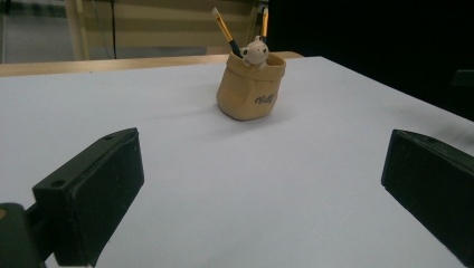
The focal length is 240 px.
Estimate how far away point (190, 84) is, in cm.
39.1
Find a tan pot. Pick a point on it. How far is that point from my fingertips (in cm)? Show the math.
Where the fingertips would meet: at (258, 138), depth: about 11.2 cm
Tan pot: at (247, 92), depth: about 30.2 cm
Ahead = object depth - fingertip depth = 30.2 - 11.2 = 19.0 cm
Right of the fingertips: about 0.3 cm
Down from the fingertips: about -5.4 cm
Straight-line distance = sqrt(ahead^2 + right^2 + down^2) = sqrt(19.0^2 + 0.3^2 + (-5.4)^2) = 19.8 cm
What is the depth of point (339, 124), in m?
0.376
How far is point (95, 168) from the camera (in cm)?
6.5
